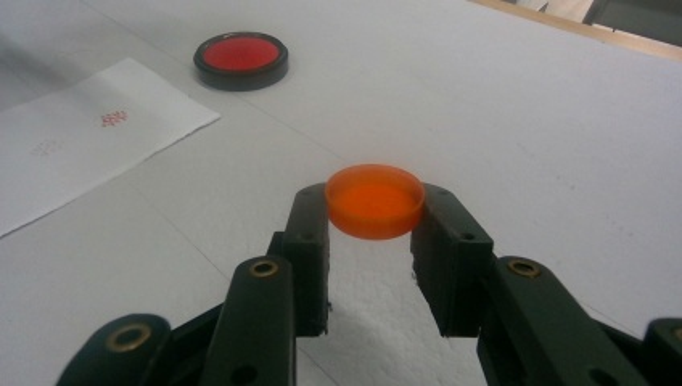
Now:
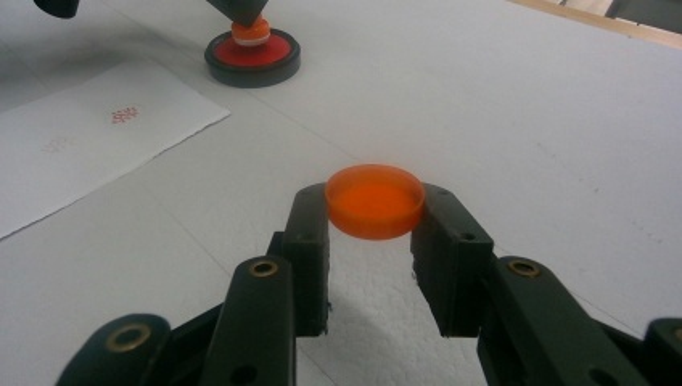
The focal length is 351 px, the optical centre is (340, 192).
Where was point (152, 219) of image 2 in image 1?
[144, 221]
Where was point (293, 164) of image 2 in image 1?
[283, 166]
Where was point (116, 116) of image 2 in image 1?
[105, 119]
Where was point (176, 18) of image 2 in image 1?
[163, 22]
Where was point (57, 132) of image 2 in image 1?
[45, 136]
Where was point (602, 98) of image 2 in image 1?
[578, 101]
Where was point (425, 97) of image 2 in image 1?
[410, 100]
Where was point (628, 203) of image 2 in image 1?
[602, 199]
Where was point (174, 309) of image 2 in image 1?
[171, 309]
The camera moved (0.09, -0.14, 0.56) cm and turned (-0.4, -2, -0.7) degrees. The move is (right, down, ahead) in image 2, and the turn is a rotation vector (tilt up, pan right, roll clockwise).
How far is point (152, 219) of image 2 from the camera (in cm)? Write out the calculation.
Match in image 1: (144, 221)
Lens distortion: small
Without the rotation = (144, 221) rotated by (0.4, 2, 0.7) degrees = (160, 216)
Shift in x = 160 - 152 = 8 px, too small to triangulate
Depth ≈ 16.5 cm
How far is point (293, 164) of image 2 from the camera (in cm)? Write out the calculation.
Match in image 1: (283, 166)
Lens distortion: small
Without the rotation = (283, 166) rotated by (0.4, 2, 0.7) degrees = (296, 163)
Shift in x = 296 - 293 = 3 px, too small to triangulate
Depth ≈ 19.3 cm
